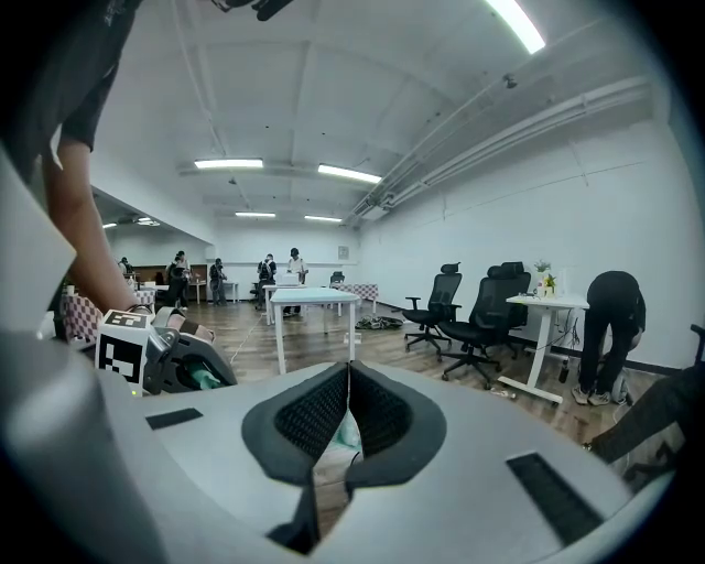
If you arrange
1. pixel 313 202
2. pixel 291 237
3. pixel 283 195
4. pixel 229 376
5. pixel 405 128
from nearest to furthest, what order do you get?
pixel 229 376 → pixel 405 128 → pixel 283 195 → pixel 313 202 → pixel 291 237

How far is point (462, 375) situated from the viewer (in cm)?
128.0

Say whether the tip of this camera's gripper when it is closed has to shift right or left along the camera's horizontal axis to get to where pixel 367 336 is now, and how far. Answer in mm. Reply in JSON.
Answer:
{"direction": "right", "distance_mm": 269}

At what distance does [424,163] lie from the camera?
303.5cm

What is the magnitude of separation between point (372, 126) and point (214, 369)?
366.7 centimetres

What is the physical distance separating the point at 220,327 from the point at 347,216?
480.0cm

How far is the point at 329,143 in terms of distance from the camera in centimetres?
277.6

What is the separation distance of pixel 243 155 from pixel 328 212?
314.6cm

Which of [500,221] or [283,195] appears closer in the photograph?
[500,221]

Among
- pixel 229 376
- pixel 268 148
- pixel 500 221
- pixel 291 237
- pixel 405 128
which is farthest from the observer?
pixel 291 237

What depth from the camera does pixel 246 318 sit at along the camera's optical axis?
10.543 feet

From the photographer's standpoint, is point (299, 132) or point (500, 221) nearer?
point (500, 221)

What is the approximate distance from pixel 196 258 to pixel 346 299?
6.099m

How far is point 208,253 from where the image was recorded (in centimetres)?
471.1

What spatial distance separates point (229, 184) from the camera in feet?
11.580

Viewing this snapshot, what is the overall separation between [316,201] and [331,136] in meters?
2.467

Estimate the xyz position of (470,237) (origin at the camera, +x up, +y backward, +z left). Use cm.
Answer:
(72.6, -245.6, -207.3)

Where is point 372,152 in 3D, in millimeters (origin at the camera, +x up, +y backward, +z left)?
(2702, -3024, -479)

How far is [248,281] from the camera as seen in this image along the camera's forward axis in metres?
5.269

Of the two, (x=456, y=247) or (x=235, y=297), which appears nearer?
(x=456, y=247)

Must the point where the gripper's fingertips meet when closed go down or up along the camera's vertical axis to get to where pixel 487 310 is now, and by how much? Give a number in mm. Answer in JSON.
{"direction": "down", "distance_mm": 263}

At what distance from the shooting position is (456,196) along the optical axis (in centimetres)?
266.2

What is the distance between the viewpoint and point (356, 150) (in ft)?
9.745

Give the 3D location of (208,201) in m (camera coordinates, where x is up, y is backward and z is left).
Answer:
(2.496, -4.047, 4.491)

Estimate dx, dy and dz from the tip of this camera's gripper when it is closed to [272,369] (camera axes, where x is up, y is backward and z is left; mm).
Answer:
(-869, -1387, 787)

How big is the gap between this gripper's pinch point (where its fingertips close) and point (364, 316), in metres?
3.716

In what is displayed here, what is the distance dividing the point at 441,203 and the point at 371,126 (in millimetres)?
2019
